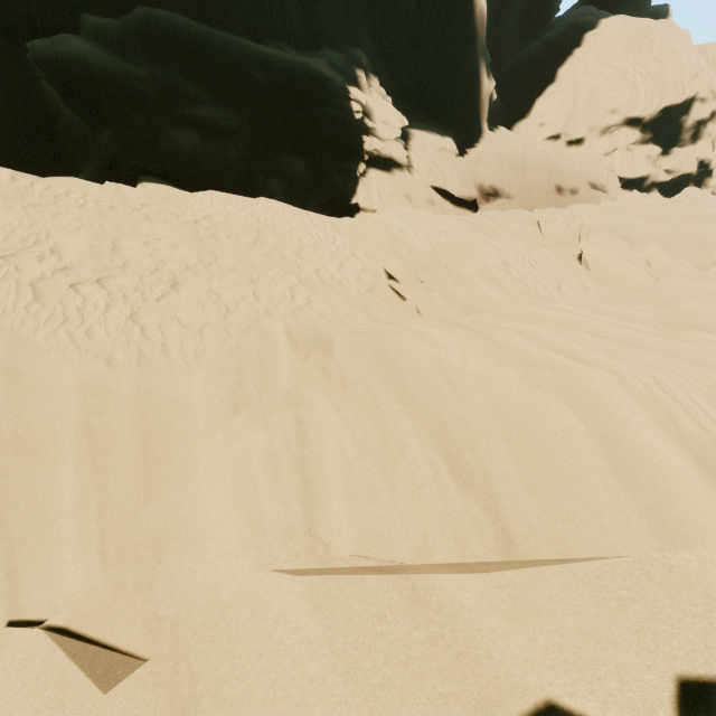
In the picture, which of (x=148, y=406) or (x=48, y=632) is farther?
(x=148, y=406)

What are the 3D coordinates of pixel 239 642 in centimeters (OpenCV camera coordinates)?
(-68, 163, 205)

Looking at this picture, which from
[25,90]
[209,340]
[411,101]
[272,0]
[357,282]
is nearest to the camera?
[209,340]

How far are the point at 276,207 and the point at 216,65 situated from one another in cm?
906

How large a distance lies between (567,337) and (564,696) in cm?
508

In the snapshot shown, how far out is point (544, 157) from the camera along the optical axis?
27.6m

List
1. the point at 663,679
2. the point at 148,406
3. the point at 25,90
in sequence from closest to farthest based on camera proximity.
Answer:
the point at 663,679 → the point at 148,406 → the point at 25,90

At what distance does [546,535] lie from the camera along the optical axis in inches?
139

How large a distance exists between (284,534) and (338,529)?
0.51 metres

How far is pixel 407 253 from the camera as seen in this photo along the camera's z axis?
1238cm

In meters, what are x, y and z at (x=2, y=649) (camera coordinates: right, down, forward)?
(-2.86, 2.35, 2.88)

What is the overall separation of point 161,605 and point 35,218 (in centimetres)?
827

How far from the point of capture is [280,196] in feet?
58.2

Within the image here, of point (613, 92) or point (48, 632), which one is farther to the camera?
point (613, 92)

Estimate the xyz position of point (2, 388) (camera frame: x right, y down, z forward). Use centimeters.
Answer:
(-493, 43, 496)

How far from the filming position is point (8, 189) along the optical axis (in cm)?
815

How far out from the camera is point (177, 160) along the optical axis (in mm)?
14789

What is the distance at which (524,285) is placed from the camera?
8719mm

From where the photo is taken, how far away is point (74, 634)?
314 centimetres

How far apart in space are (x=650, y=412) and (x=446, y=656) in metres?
3.95

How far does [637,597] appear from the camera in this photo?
1646mm

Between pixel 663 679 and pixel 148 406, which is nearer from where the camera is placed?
pixel 663 679

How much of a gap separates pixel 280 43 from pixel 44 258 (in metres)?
19.2
